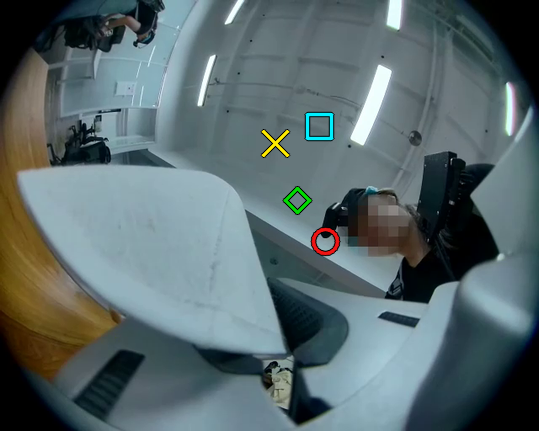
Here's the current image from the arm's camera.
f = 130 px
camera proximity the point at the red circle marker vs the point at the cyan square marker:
The point at the red circle marker.
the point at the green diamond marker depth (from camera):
2.2 metres.
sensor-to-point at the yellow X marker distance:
2.4 metres.
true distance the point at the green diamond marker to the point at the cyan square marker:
1.4 metres.
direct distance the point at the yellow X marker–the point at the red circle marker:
2.1 metres.
